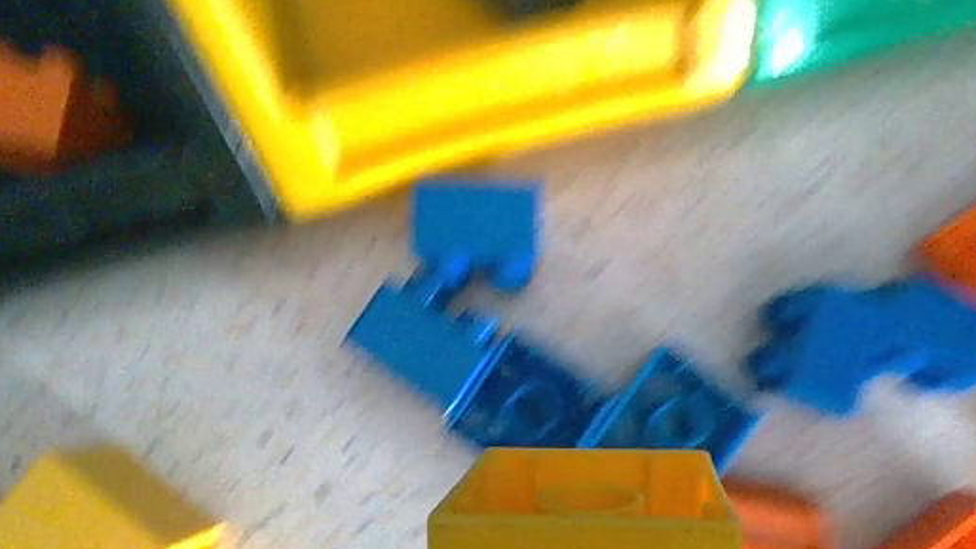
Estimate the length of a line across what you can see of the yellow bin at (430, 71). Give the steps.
Physical span: about 12.4 cm
Edge pixels: (200, 55), (749, 55)
Span in the image = 749 - 200 = 549 px
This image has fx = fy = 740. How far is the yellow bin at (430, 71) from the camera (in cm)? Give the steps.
Depth = focal length * physical span / span in the image = 740 * 12.4 / 549 = 16.7 cm
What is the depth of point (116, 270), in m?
0.21
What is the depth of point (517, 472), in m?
0.10
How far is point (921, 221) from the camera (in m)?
0.22
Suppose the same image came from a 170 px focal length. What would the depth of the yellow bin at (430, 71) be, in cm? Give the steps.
Depth = focal length * physical span / span in the image = 170 * 12.4 / 549 = 3.8 cm
